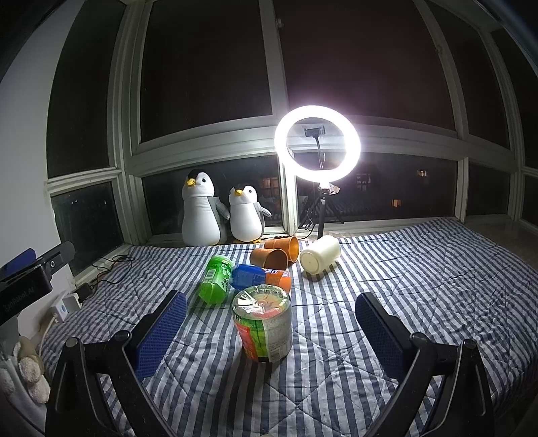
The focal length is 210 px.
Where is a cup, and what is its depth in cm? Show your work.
Location: (268, 258)
Endpoints: (249, 258), (287, 259)
Size in the image = √((287 - 249)² + (259 - 258)²) = 38 px
Physical size ≈ 10.0 cm
Depth = focal length × physical size / size in the image = 210 × 10.0 / 38 = 55.3 cm
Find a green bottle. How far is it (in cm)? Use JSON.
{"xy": [212, 290], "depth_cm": 42.3}
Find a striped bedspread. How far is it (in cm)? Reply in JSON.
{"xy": [421, 261], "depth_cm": 47.9}
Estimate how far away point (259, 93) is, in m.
0.67
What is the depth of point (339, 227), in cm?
82.5
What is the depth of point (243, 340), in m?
0.28
